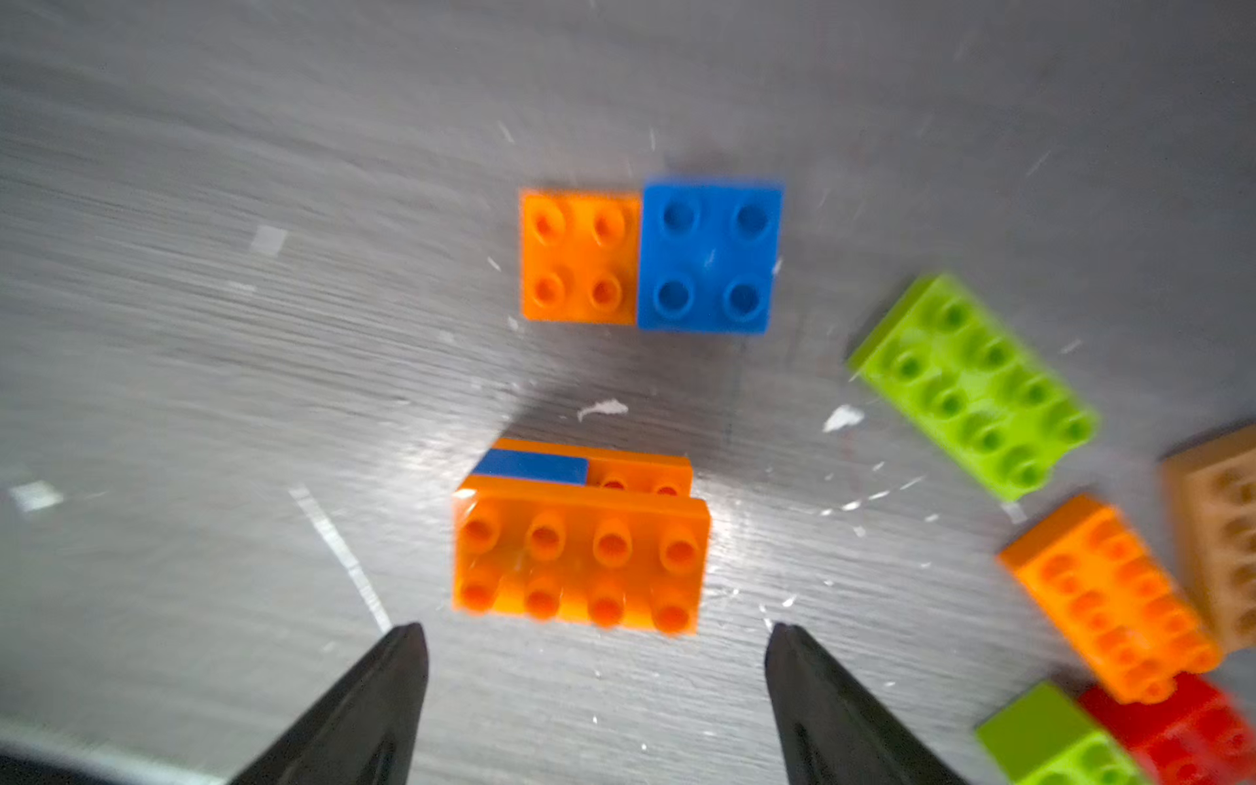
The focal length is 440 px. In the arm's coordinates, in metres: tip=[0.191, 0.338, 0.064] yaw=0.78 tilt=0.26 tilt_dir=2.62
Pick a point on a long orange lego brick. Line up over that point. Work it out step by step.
Long orange lego brick: at (1083, 565)
Going straight down, the gripper lands at: (616, 614)
Error right in the image ≈ 0.138 m
Error up in the image ≈ -0.004 m
Image right, in the arm's axes = (cos(yaw), sin(yaw)) = (cos(0.78), sin(0.78)) = (0.711, 0.703)
Image up, in the arm's axes = (-sin(yaw), cos(yaw)) = (-0.703, 0.711)
Move = error right * image right + error up * image up = 0.138 * (0.711, 0.703) + (-0.004) * (-0.703, 0.711) = (0.101, 0.094) m
New position = tip + move = (0.191, 0.338) + (0.101, 0.094) = (0.292, 0.432) m
Length of the move = sqrt(0.101^2 + 0.094^2) = 0.138 m
Lined up to begin with (within 0.02 m)? 0.138 >= 0.02, so no
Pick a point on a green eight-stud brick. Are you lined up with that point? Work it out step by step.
Green eight-stud brick: at (939, 358)
Going straight down, the gripper lands at: (616, 614)
Error right in the image ≈ 0.085 m
Error up in the image ≈ 0.053 m
Image right, in the arm's axes = (cos(yaw), sin(yaw)) = (cos(0.78), sin(0.78)) = (0.711, 0.703)
Image up, in the arm's axes = (-sin(yaw), cos(yaw)) = (-0.703, 0.711)
Move = error right * image right + error up * image up = 0.085 * (0.711, 0.703) + 0.053 * (-0.703, 0.711) = (0.023, 0.097) m
New position = tip + move = (0.191, 0.338) + (0.023, 0.097) = (0.214, 0.435) m
Length of the move = sqrt(0.023^2 + 0.097^2) = 0.100 m
Lined up (within 0.02 m)? 0.100 >= 0.02, so no
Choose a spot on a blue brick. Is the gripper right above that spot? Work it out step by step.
Blue brick: at (708, 224)
Going straight down, the gripper lands at: (616, 614)
Error right in the image ≈ 0.018 m
Error up in the image ≈ 0.084 m
Image right, in the arm's axes = (cos(yaw), sin(yaw)) = (cos(0.78), sin(0.78)) = (0.711, 0.703)
Image up, in the arm's axes = (-sin(yaw), cos(yaw)) = (-0.703, 0.711)
Move = error right * image right + error up * image up = 0.018 * (0.711, 0.703) + 0.084 * (-0.703, 0.711) = (-0.046, 0.072) m
New position = tip + move = (0.191, 0.338) + (-0.046, 0.072) = (0.145, 0.410) m
Length of the move = sqrt((-0.046)^2 + 0.072^2) = 0.085 m
Lined up (within 0.02 m)? 0.085 >= 0.02, so no
